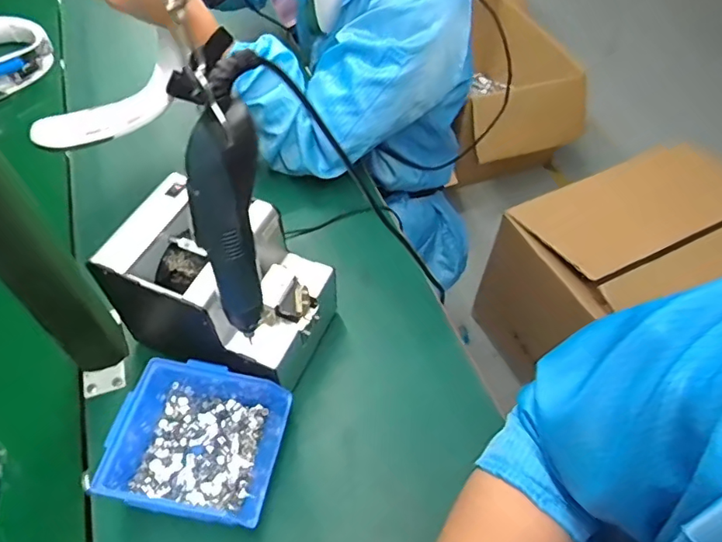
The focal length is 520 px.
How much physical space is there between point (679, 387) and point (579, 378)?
9.2 centimetres

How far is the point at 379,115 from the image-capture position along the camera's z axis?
0.673 meters

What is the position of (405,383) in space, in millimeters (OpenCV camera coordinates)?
(48, 122, 564)

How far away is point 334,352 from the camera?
0.576 meters

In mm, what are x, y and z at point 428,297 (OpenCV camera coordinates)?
(82, 32, 631)

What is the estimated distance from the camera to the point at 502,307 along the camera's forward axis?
140.1 centimetres

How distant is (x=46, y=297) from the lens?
44.3 centimetres

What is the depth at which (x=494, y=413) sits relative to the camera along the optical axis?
1.791 ft

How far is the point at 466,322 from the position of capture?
1.679 metres

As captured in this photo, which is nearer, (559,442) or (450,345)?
(559,442)

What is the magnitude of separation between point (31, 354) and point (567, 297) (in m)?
0.995

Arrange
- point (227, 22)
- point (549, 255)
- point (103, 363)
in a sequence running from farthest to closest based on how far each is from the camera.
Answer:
point (549, 255) → point (227, 22) → point (103, 363)

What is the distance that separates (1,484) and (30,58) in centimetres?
71.0

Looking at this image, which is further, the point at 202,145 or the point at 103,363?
the point at 103,363

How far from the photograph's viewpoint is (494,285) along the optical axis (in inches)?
55.29

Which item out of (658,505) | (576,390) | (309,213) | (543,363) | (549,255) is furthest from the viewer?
(549,255)

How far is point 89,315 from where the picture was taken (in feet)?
1.570

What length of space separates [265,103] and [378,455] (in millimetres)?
439

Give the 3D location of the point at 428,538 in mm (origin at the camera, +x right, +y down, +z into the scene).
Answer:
(60, 241, 472)

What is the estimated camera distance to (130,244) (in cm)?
47.5

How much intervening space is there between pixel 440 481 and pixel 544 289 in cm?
81.6

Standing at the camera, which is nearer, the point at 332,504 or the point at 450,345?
the point at 332,504

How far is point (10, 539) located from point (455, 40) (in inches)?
28.06
